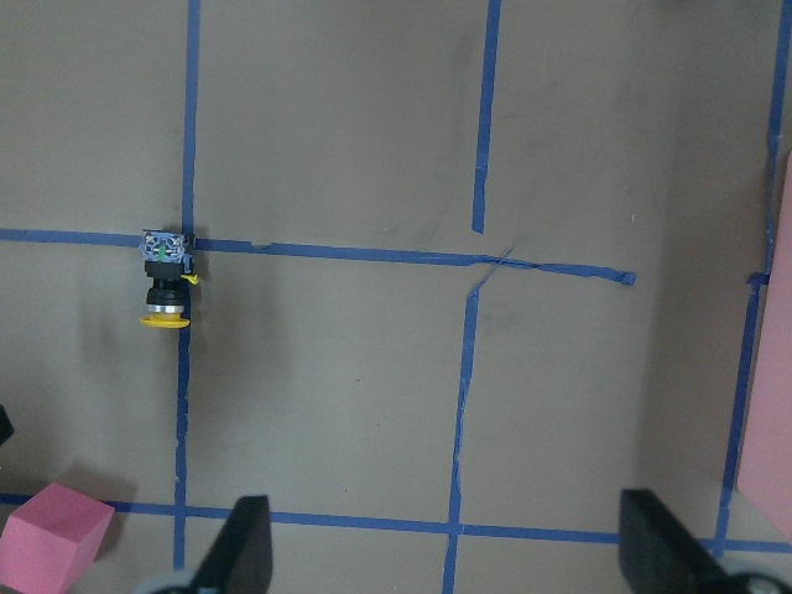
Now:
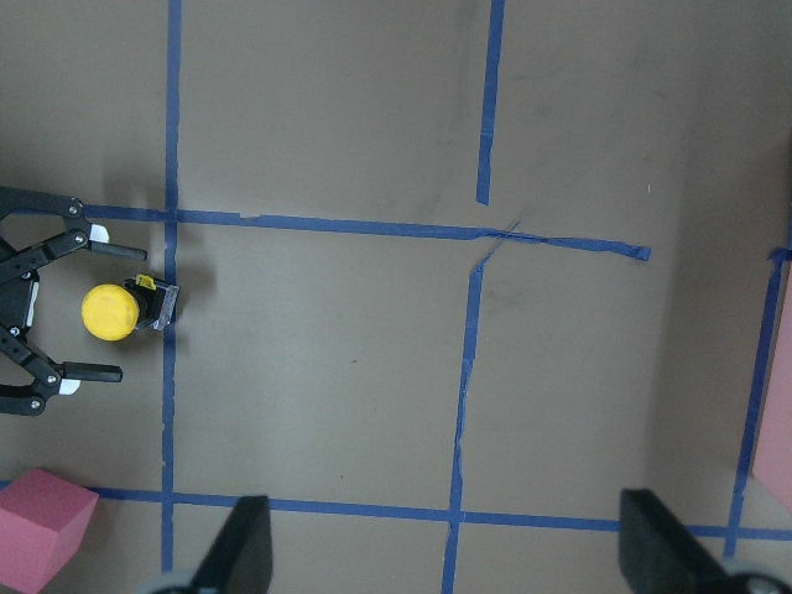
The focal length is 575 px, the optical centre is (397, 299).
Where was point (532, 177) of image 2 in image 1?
[524, 208]
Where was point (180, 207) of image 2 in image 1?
[195, 236]
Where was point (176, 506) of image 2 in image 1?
[188, 520]
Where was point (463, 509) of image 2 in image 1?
[462, 522]
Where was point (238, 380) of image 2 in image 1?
[248, 398]
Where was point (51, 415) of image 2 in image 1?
[70, 433]
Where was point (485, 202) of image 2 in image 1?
[480, 231]
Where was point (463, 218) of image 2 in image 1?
[460, 246]
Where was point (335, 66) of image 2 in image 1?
[341, 106]
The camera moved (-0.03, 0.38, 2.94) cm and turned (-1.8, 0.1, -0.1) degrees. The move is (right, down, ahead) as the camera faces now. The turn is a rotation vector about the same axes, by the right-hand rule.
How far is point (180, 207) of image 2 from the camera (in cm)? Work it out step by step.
Same point in image 1: (195, 236)
Lens distortion: small
Corrected for the turn = (195, 236) rotated by (1.8, -0.1, 0.1) degrees = (193, 217)
Parallax in x = 193 - 180 = 13 px
Pixels from centre = 193 - 397 = -204 px
Depth = (focal length · move right - pixels from centre · move ahead) / parallax = (575 · (-0.03) - (-204) · 2.94) / 13 = (-17.25 - (-599.76)) / 13 = 582.51 / 13 = 44.8 cm
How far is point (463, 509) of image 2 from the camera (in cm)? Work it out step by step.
Same point in image 1: (462, 522)
Lens distortion: small
Corrected for the turn = (462, 522) rotated by (1.8, -0.1, 0.1) degrees = (460, 502)
Parallax in y = 502 - 509 = -7 px, too small to triangulate
Depth by eye ≈ 48.7 cm
